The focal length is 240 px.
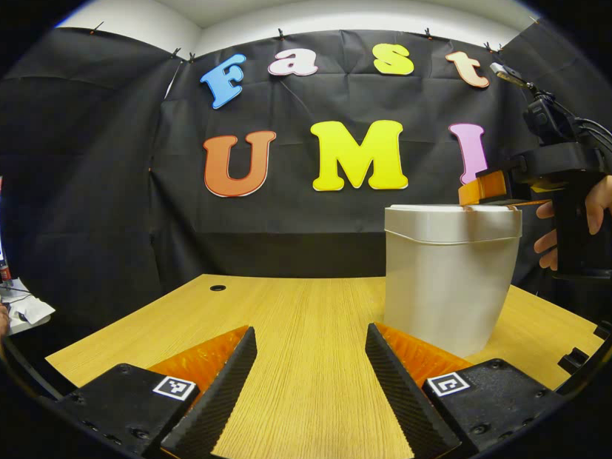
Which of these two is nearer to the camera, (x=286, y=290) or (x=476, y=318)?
(x=476, y=318)

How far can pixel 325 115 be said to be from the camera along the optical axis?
2.486ft

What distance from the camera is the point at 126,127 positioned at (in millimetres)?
634

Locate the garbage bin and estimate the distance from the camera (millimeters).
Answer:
[449,277], 240 millimeters

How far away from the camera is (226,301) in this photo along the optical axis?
0.554 metres

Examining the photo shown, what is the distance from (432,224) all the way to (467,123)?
0.775 m

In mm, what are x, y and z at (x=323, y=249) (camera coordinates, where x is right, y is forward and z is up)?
(57, 751, -71)

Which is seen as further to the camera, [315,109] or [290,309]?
[315,109]

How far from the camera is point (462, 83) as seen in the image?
0.645m

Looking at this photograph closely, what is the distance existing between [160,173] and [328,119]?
2.241ft

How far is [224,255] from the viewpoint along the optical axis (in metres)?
0.814

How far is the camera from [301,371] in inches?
11.81

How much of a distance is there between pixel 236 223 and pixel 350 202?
39.6 cm

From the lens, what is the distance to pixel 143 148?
2.414ft

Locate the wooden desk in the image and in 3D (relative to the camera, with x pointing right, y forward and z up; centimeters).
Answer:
(292, 329), at (-2.7, 43.0, -22.6)

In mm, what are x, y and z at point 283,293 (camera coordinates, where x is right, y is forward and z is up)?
(-63, 618, -197)

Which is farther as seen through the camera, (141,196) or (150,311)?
(141,196)

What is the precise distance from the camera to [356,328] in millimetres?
424

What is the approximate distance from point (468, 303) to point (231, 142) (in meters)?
0.895
